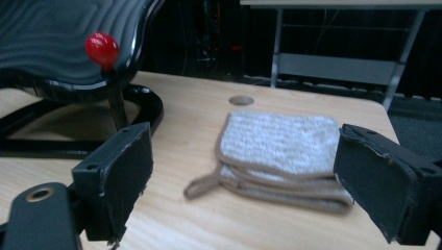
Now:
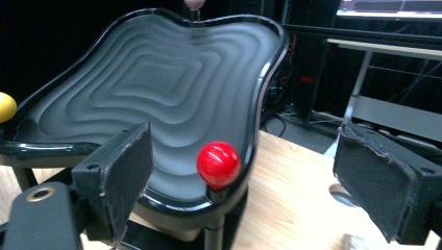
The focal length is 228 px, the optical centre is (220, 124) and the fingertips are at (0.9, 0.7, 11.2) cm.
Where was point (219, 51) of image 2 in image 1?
out of view
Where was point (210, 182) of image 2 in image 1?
[98, 59]
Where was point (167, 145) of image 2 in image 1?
[73, 62]
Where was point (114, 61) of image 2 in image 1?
[16, 11]
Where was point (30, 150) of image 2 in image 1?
out of view
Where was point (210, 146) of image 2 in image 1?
[95, 36]
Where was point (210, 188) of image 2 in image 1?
[102, 70]
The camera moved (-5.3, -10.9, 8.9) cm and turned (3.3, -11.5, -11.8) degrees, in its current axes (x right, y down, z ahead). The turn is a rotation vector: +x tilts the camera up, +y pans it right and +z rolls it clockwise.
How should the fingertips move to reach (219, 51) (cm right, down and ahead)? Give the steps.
In image 1: out of view, so can't triangulate
Estimated depth ≈ 29.0 cm
Right of the camera = (x - centre x) × depth / focal length = (219 - 220) × 29.0 / 228 = -0.1 cm
Down from the camera = (y - centre y) × depth / focal length = (51 - 124) × 29.0 / 228 = -9.3 cm
Offset = (right, down, depth) - fingertips = (-0.1, -9.3, 29.0) - (0.9, 0.7, 11.2) = (-1.0, -10.0, 17.8) cm
Is that point where the fingertips would close? no
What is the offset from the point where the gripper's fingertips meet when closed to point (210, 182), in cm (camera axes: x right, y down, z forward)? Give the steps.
In image 1: (98, 59)
Lens distortion: small
Corrected for the turn = (98, 59) rotated by (-3.3, 11.5, 11.8) degrees = (166, 60)
Parallax in y = 60 - 182 = -122 px
Pixels from centre = 60 - 124 = -64 px
Depth = (focal length × move down - pixels from centre × move ahead) / parallax = (228 × (-10.9) - (-64) × 8.9) / (-122) = (-2485.2 - (-569.6)) / (-122) = -1915.6 / (-122) = 15.7 cm
Right of the camera = (x - centre x) × depth / focal length = (210 - 220) × 15.7 / 228 = -0.7 cm
Down from the camera = (y - centre y) × depth / focal length = (182 - 124) × 15.7 / 228 = 4.0 cm
Offset = (right, down, depth) - fingertips = (-0.7, 4.0, 15.7) - (0.9, 0.7, 11.2) = (-1.6, 3.3, 4.5) cm
Is that point where the fingertips would close? no
